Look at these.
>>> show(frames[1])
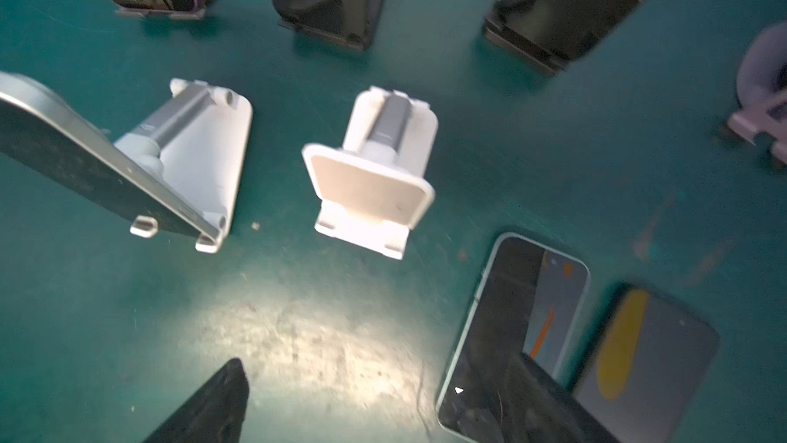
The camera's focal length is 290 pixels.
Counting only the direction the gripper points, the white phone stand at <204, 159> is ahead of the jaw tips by 6.5 inches.
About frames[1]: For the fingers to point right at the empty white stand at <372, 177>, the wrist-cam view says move up.
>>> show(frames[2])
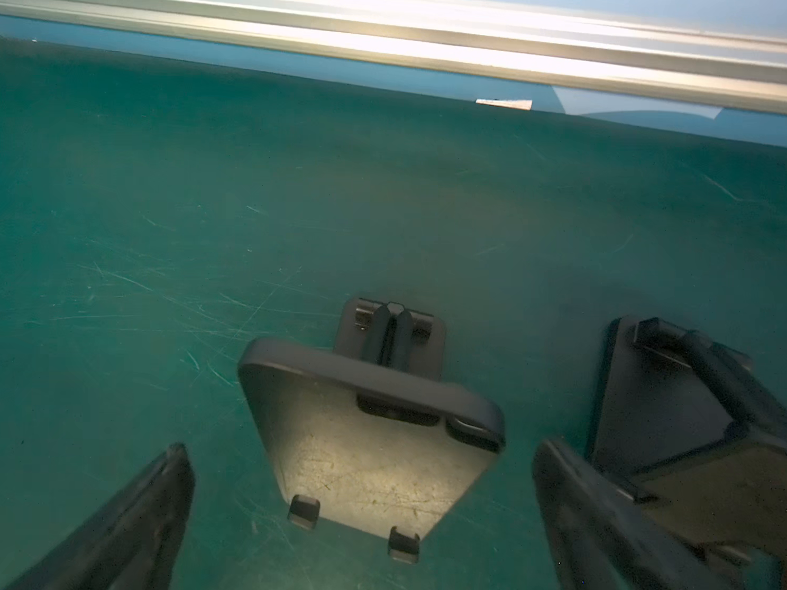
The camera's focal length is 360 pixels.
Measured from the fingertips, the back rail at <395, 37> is 10.3 inches away.
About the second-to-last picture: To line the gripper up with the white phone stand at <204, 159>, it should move 5.2 inches left and 0.9 inches up.
